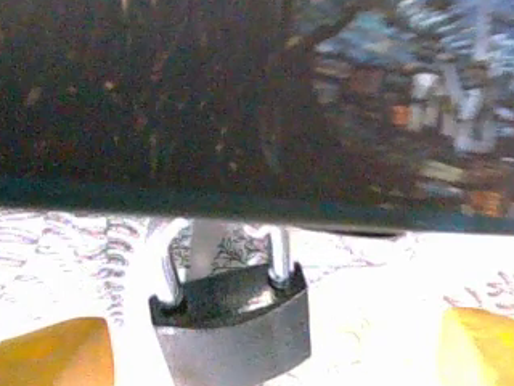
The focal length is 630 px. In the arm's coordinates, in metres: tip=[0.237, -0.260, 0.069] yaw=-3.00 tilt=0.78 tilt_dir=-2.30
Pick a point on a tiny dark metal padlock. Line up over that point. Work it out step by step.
Tiny dark metal padlock: at (232, 330)
Spot straight below the gripper: (123, 277)
Error right in the picture ≈ 0.013 m
Error up in the picture ≈ -0.008 m
Picture right, in the arm's axes = (cos(yaw), sin(yaw)) = (cos(-3.00), sin(-3.00)) = (-0.990, -0.141)
Picture up, in the arm's axes = (-sin(yaw), cos(yaw)) = (0.141, -0.990)
Move = error right × picture right + error up × picture up = 0.013 × (-0.990, -0.141) + (-0.008) × (0.141, -0.990) = (-0.014, 0.006) m
Goal = tip + move = (0.237, -0.260) + (-0.014, 0.006) = (0.223, -0.254) m
Distance to move = √((-0.014)² + 0.006²) = 0.015 m
Lined up before moving (within 0.02 m)? 0.015 < 0.02, so yes
